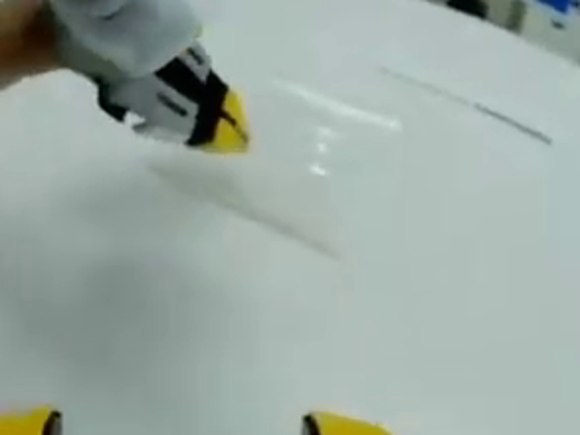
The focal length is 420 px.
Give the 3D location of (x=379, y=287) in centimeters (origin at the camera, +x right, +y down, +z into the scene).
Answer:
(6.0, 4.6, 27.2)

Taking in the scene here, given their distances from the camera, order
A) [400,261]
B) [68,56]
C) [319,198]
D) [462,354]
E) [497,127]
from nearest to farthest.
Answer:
1. [68,56]
2. [462,354]
3. [400,261]
4. [319,198]
5. [497,127]

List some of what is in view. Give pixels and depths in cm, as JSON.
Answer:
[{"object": "bag", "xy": [303, 173], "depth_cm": 35.4}]

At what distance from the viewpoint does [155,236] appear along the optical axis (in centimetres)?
27.6

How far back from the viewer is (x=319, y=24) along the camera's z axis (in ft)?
2.31

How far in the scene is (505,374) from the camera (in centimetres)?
23.3

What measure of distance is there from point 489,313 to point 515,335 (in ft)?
0.09

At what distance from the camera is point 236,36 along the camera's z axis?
607 mm

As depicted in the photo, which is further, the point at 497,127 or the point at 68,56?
the point at 497,127

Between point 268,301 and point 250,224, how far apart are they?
68 mm

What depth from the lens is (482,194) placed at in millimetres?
372

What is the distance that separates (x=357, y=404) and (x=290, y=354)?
1.88 inches

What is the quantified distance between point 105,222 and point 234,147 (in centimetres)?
10.7

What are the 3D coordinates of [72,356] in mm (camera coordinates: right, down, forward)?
(-115, 79, 198)

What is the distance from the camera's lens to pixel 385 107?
1.554ft

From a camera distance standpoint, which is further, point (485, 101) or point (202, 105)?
point (485, 101)

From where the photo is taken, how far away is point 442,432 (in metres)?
0.20

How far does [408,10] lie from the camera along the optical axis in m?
0.94
